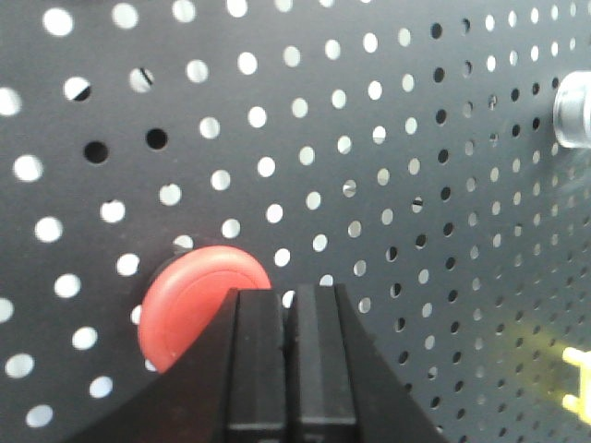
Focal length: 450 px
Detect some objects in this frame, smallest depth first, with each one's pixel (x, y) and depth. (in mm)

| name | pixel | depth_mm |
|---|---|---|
| red round knob | [185, 297] | 124 |
| black perforated metal panel | [405, 155] | 169 |
| silver metal cylinder | [572, 108] | 208 |

